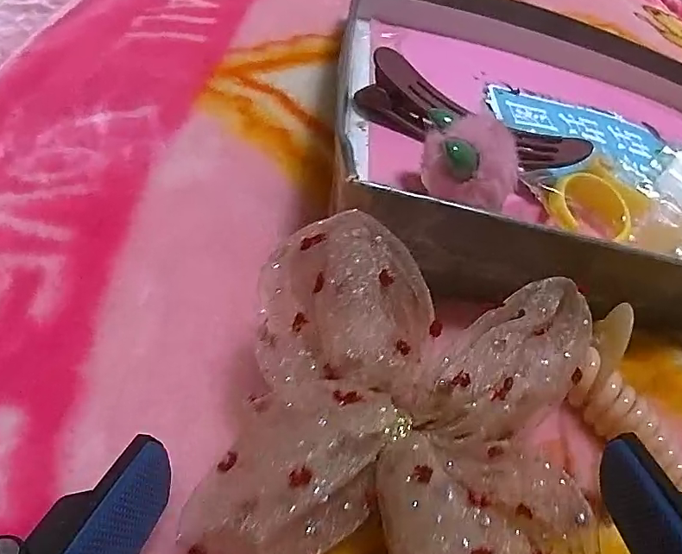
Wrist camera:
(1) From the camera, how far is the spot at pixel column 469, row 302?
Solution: Looks like 16.9 cm.
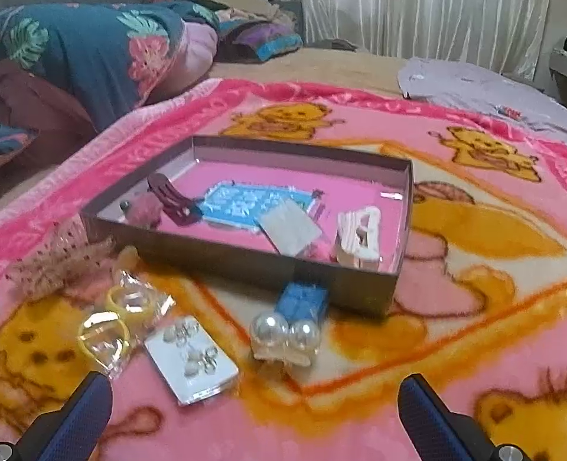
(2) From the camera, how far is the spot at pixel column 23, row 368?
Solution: Looks like 20.4 cm.
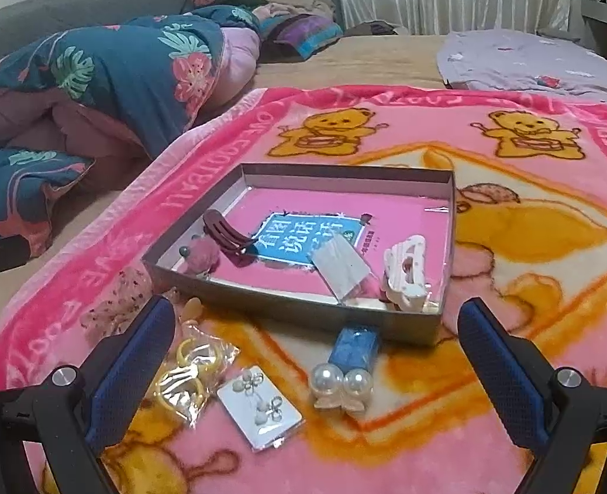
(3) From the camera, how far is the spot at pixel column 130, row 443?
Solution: Looks like 23.1 cm.
